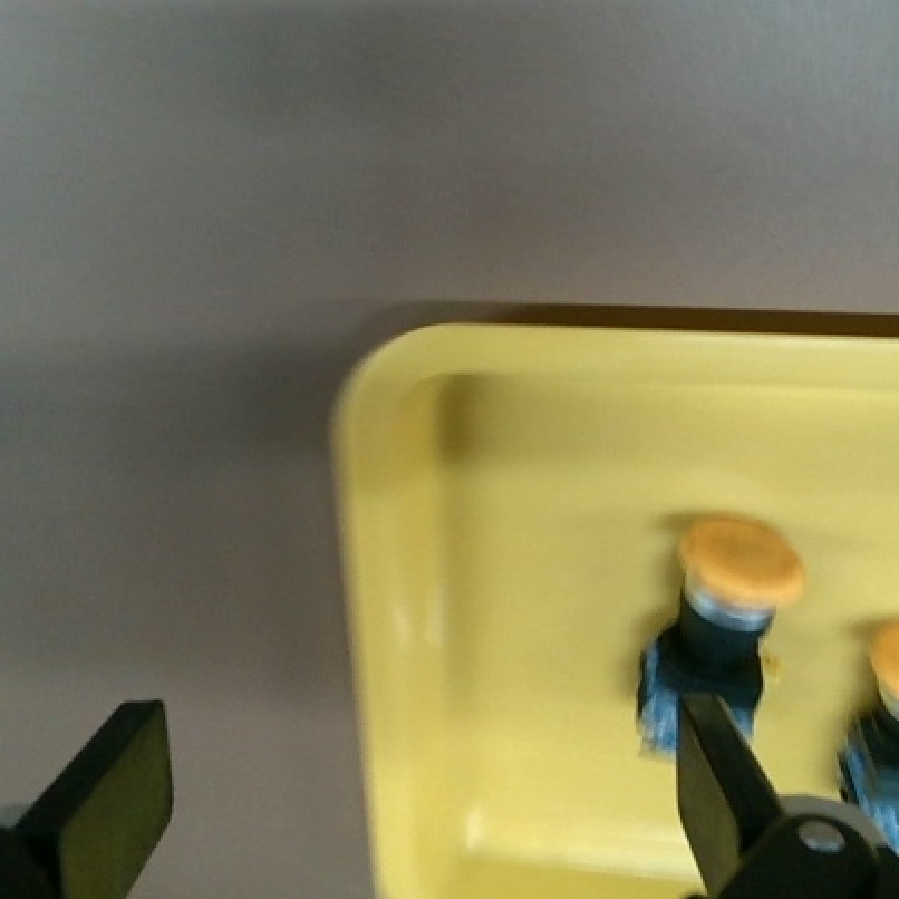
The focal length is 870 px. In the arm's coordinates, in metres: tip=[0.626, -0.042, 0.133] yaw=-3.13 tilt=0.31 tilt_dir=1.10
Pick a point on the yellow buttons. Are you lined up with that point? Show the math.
Yellow buttons: pixel (726, 619)
Spot straight below the gripper: (501, 425)
Gap right in the picture ≈ 0.074 m
Gap up in the picture ≈ -0.049 m
Picture right, in the arm's axes = (cos(yaw), sin(yaw)) = (cos(-3.13), sin(-3.13)) = (-1.000, -0.012)
Picture up, in the arm's axes = (-sin(yaw), cos(yaw)) = (0.012, -1.000)
Move = gap right × picture right + gap up × picture up = 0.074 × (-1.000, -0.012) + (-0.049) × (0.012, -1.000) = (-0.075, 0.048) m
Goal = tip + move = (0.626, -0.042) + (-0.075, 0.048) = (0.551, 0.006) m
Length of the move = √((-0.075)² + 0.048²) = 0.089 m
Lined up (within 0.02 m)? 0.089 ≥ 0.02, so no
